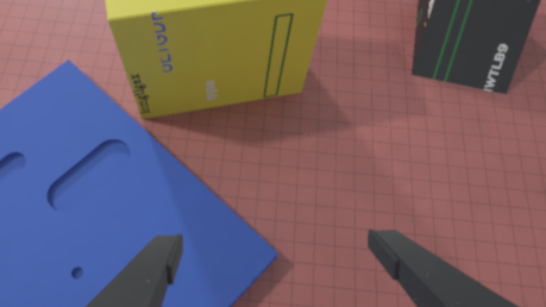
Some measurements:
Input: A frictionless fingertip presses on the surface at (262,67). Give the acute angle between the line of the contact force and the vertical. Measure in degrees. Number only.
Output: 90
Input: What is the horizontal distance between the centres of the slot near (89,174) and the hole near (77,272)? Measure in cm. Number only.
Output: 6
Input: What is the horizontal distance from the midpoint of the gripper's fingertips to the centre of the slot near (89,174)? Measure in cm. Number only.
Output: 12
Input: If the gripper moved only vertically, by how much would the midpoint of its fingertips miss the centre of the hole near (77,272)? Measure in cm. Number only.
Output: 10
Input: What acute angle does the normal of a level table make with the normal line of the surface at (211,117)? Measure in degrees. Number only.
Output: 0
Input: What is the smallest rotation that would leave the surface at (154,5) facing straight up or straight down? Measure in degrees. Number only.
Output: 1
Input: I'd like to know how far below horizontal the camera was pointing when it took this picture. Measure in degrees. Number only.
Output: 64
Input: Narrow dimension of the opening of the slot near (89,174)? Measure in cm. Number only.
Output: 2
